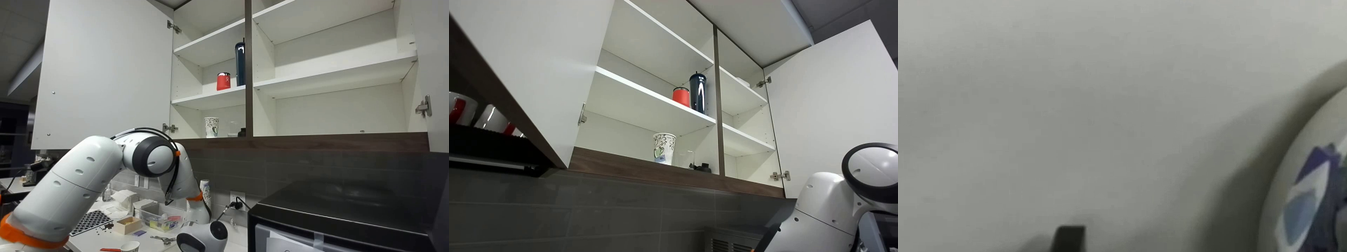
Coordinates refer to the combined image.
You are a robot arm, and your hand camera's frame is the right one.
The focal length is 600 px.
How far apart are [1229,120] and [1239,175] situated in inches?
0.86

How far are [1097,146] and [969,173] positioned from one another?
0.035 m

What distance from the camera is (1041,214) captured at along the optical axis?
0.526 ft

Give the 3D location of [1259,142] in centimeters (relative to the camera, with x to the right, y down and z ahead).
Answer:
(4.5, 0.6, 19.7)

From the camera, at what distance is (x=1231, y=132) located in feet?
0.620

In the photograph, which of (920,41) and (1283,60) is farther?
(1283,60)

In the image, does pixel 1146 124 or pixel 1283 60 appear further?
pixel 1283 60

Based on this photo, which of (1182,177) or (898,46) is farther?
(1182,177)

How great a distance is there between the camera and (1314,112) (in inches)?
8.17

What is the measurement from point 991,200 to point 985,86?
2.9 centimetres

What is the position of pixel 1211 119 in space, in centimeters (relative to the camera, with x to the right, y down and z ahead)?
(2.7, -0.2, 18.3)

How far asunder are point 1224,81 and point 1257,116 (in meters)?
0.020

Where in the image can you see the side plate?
[1308, 208]

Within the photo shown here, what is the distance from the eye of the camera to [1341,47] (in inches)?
8.05

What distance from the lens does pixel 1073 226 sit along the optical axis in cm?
15.1

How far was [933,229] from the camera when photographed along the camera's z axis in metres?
0.145

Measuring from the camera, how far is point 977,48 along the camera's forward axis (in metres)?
0.137

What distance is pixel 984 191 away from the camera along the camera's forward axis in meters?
0.149
